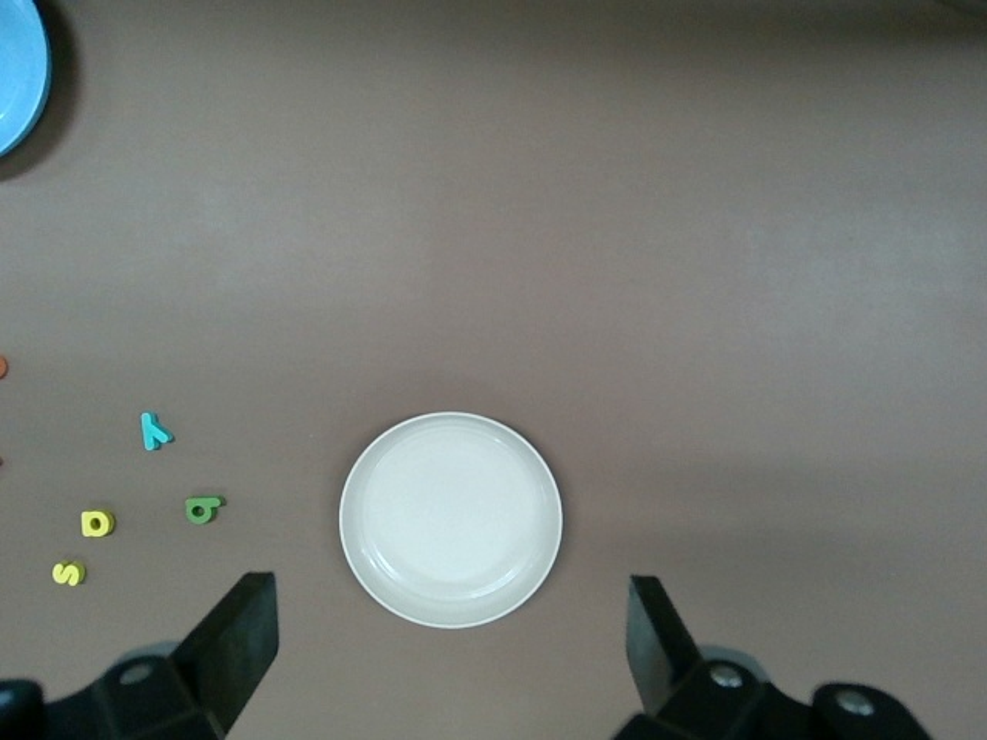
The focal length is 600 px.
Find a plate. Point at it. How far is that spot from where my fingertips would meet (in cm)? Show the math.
Where the fingertips would meet: at (458, 589), depth ≈ 16.4 cm
Plate: at (451, 509), depth ≈ 55.0 cm
Ahead = object depth − fingertip depth = 55.0 − 16.4 = 38.6 cm
Right of the fingertips ≈ -3.2 cm
Down from the fingertips ≈ 6.6 cm
Straight-line distance = √(ahead² + right² + down²) = √(38.6² + (-3.2)² + 6.6²) = 39.3 cm
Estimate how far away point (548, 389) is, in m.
0.545
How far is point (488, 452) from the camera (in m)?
0.545
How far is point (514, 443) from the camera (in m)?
0.540
